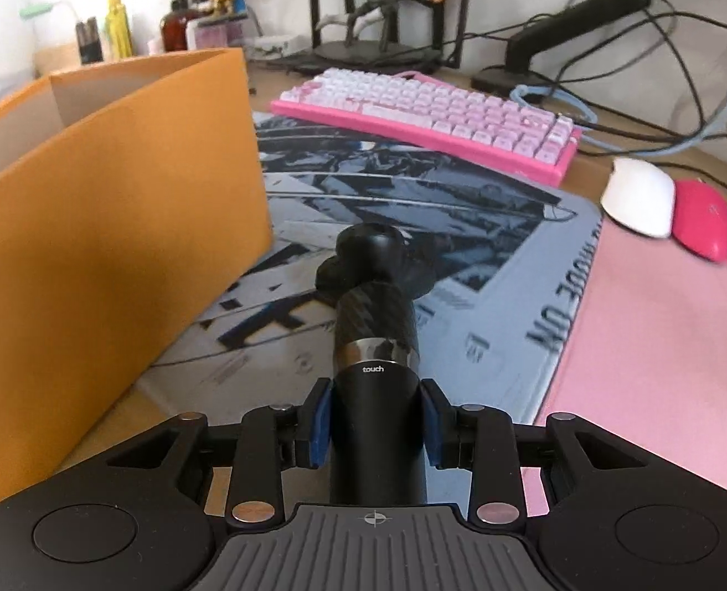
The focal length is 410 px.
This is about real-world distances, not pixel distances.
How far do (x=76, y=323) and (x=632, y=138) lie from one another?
54.0cm

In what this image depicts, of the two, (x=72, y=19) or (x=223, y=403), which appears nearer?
(x=223, y=403)

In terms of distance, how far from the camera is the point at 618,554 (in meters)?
0.042

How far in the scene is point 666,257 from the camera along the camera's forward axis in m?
0.231

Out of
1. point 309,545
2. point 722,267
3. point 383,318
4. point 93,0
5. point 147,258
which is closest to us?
point 309,545

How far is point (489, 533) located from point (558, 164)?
31.3 centimetres

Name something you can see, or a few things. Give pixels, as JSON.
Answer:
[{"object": "printed desk mat", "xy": [437, 253]}]

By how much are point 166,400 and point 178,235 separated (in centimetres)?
7.4

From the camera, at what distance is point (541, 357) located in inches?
7.12

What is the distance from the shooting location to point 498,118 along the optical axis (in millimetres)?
340

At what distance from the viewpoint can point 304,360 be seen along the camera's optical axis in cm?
18.4

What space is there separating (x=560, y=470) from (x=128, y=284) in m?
0.164

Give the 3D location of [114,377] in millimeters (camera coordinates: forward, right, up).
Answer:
(161, -112, -37)

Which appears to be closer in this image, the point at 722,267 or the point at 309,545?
the point at 309,545

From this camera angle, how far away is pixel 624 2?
1.141ft

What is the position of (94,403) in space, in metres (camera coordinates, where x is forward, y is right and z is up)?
(0.153, -0.120, -0.048)

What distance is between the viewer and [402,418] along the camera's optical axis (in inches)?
4.19

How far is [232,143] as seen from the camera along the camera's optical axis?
0.177 m
